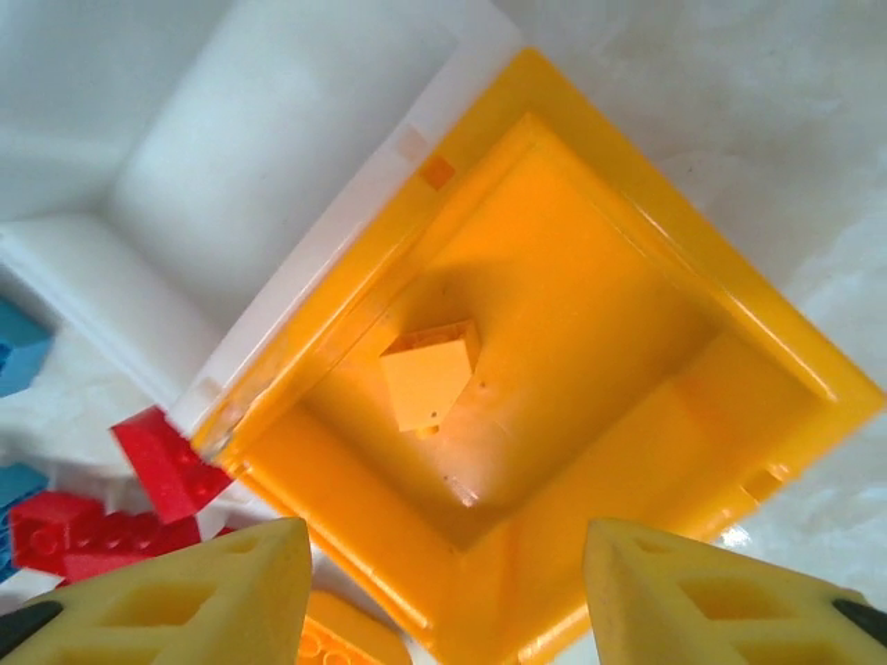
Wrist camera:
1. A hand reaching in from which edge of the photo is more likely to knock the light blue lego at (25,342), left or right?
left
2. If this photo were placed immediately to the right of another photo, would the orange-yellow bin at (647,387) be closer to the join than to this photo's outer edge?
no
